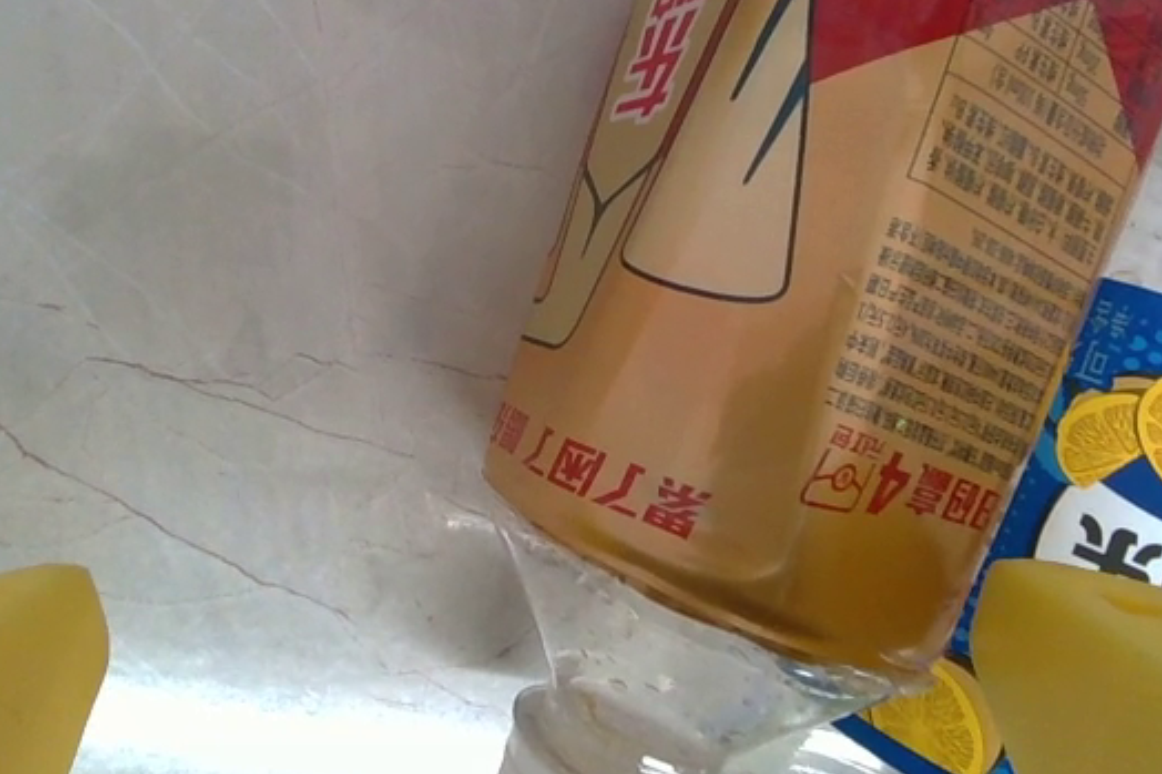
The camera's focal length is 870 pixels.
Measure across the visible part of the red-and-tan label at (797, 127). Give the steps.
True span ≈ 6.5 cm
Opposite edges: (616, 64), (1113, 237)
Span in the image = sqrt((1113 - 616)^2 + (237 - 64)^2) = 526 px
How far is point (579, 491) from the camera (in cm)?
9.8
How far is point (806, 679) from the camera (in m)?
0.10
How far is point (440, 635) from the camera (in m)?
0.14
